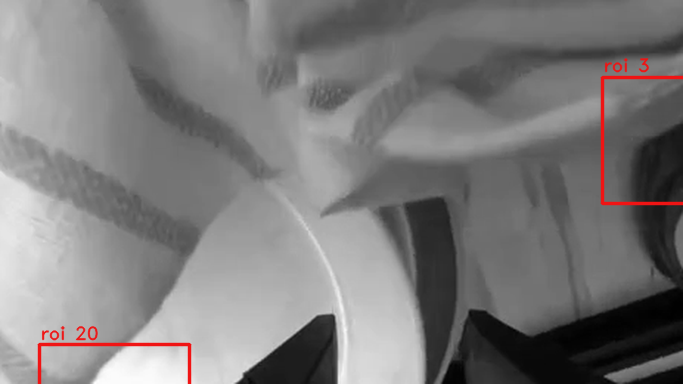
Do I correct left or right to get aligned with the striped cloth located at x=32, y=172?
Looks like left.

